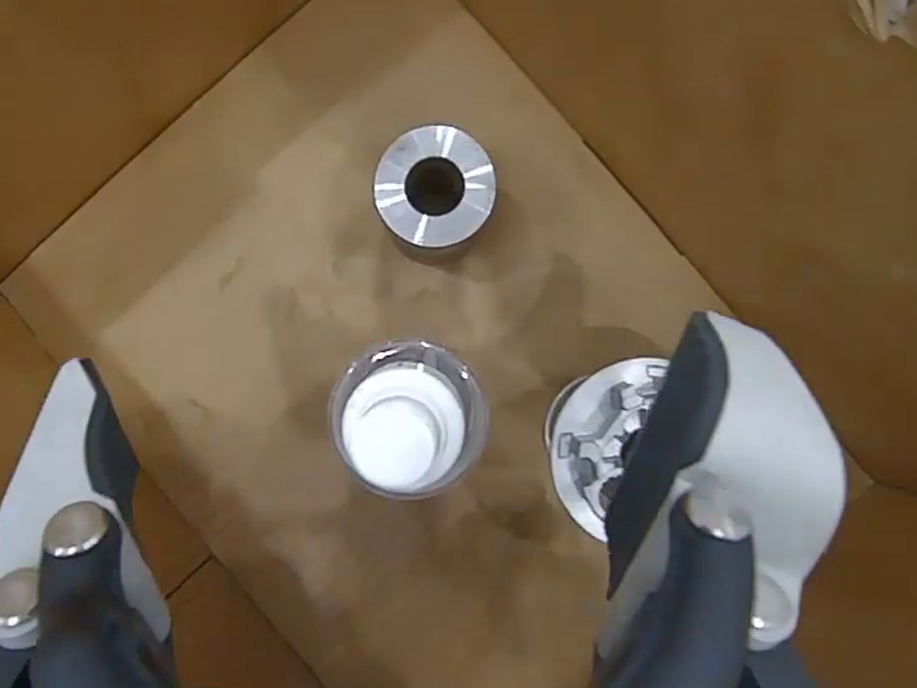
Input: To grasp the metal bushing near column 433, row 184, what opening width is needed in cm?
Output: Roughly 4.0 cm
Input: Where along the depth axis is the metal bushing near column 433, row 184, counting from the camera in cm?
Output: Roughly 21.4 cm
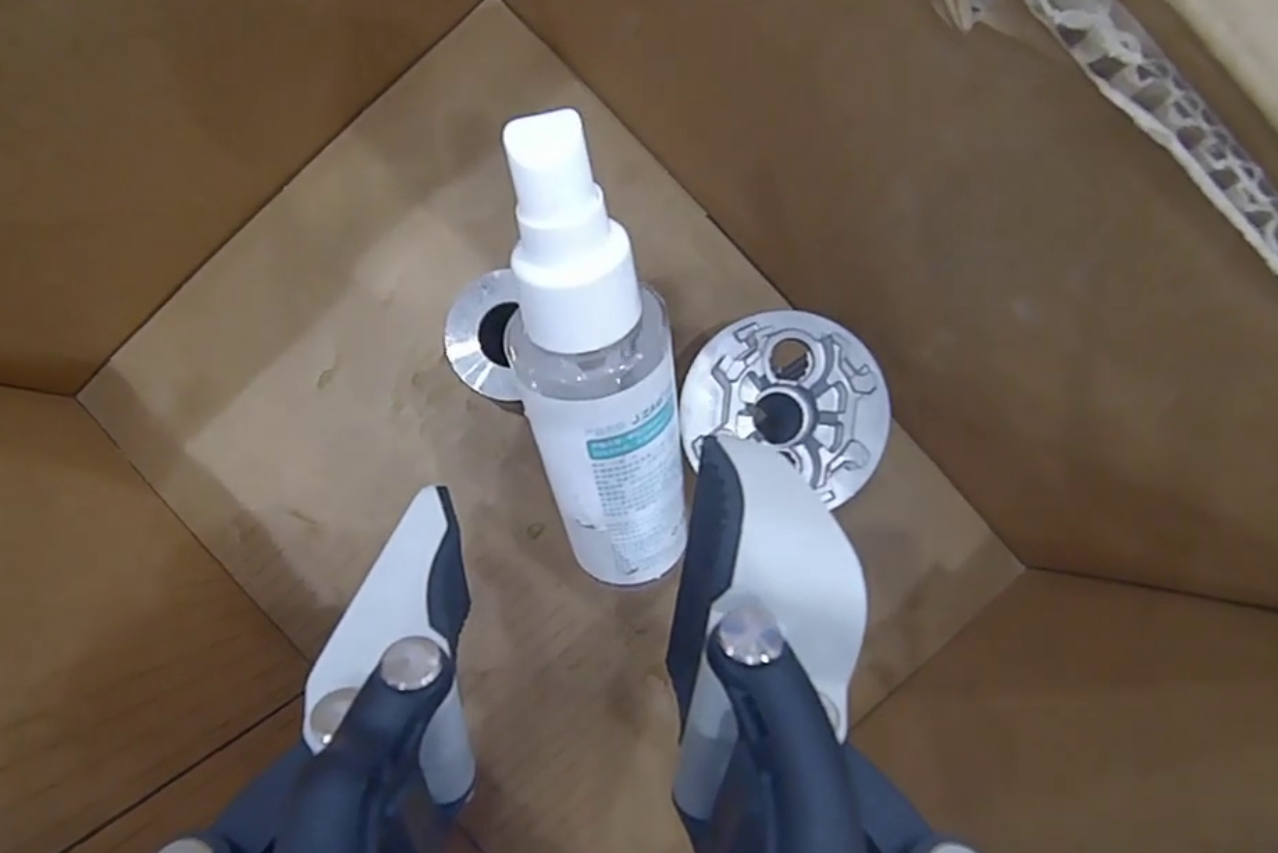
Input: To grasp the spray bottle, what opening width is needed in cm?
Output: Roughly 3.7 cm
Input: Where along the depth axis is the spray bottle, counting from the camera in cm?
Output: Roughly 14.5 cm
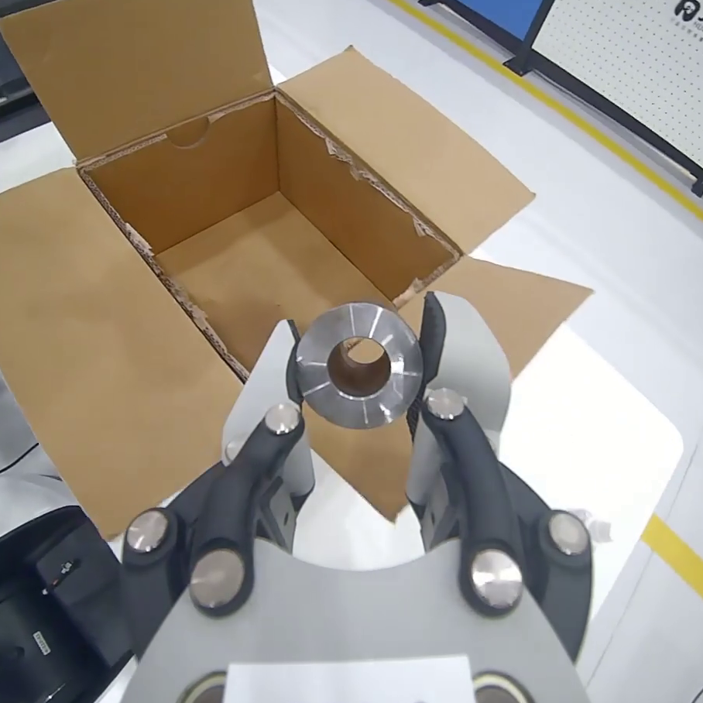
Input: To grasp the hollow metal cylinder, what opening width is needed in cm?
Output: Roughly 3.7 cm
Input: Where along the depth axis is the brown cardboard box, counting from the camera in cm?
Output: Roughly 49.7 cm
